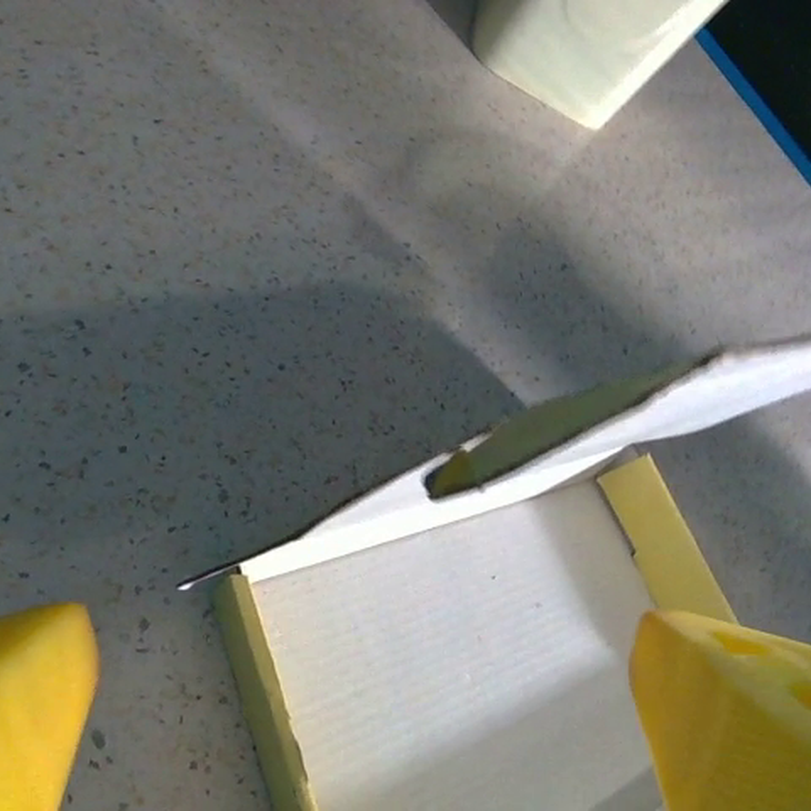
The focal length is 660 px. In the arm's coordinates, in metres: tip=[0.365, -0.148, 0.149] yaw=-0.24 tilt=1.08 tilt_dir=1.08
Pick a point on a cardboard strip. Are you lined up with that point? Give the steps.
Cardboard strip: pixel (680, 582)
Going straight down, the gripper lands at: (172, 726)
Gap right in the image ≈ 0.210 m
Gap up in the image ≈ 0.067 m
Image right, in the arm's axes = (cos(yaw), sin(yaw)) = (cos(-0.24), sin(-0.24)) = (0.971, -0.238)
Image up, in the arm's axes = (-sin(yaw), cos(yaw)) = (0.238, 0.971)
Move = gap right · image right + gap up · image up = 0.210 · (0.971, -0.238) + 0.067 · (0.238, 0.971) = (0.220, 0.015) m
Goal = tip + move = (0.365, -0.148) + (0.220, 0.015) = (0.585, -0.133) m
Distance to move = √(0.220² + 0.015²) = 0.221 m
Lined up (within 0.02 m)? 0.221 ≥ 0.02, so no
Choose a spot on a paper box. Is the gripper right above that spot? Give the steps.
Paper box: pixel (428, 646)
Going straight down, the gripper lands at: (172, 726)
Gap right in the image ≈ 0.090 m
Gap up in the image ≈ 0.032 m
Image right, in the arm's axes = (cos(yaw), sin(yaw)) = (cos(-0.24), sin(-0.24)) = (0.971, -0.238)
Image up, in the arm's axes = (-sin(yaw), cos(yaw)) = (0.238, 0.971)
Move = gap right · image right + gap up · image up = 0.090 · (0.971, -0.238) + 0.032 · (0.238, 0.971) = (0.095, 0.010) m
Goal = tip + move = (0.365, -0.148) + (0.095, 0.010) = (0.460, -0.138) m
Distance to move = √(0.095² + 0.010²) = 0.096 m
Lined up (within 0.02 m)? 0.096 ≥ 0.02, so no
